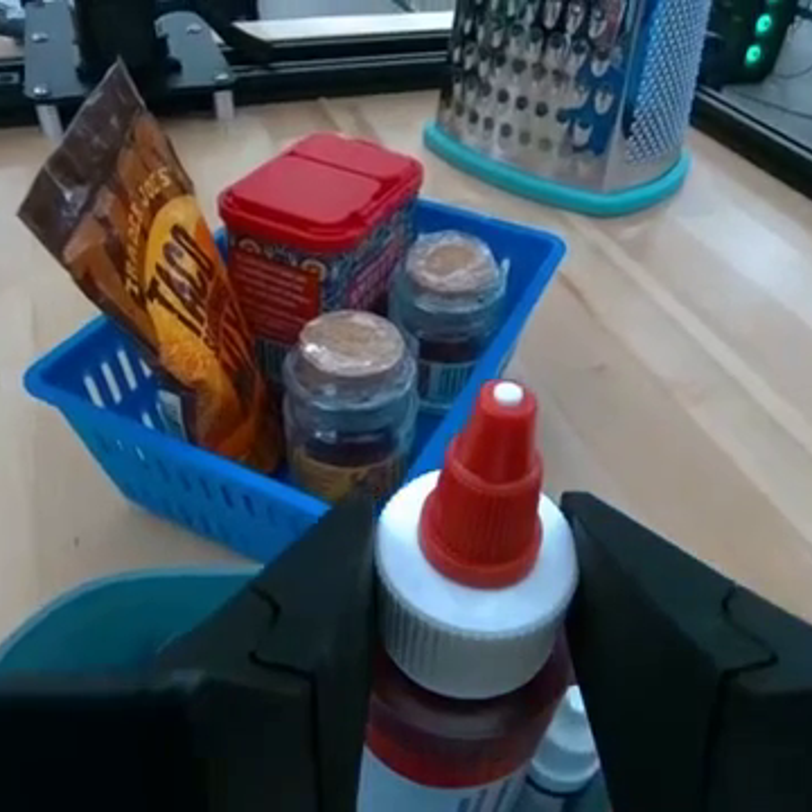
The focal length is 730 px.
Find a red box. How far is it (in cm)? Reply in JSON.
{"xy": [314, 213], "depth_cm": 21.8}
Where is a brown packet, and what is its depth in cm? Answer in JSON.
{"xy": [109, 210], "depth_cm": 17.3}
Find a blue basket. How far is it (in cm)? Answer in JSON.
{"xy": [240, 506], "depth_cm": 19.3}
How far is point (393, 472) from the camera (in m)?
0.224
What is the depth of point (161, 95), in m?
0.457
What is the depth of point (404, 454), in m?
0.225
